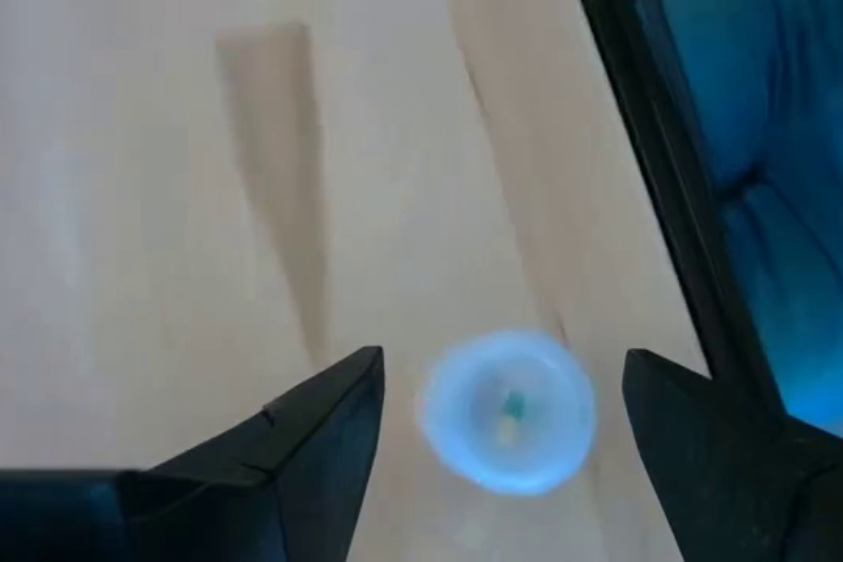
Would you say the pale blue-white cap at (506, 414) is less than 130 millimeters from the gripper's fingertips?
Answer:
yep
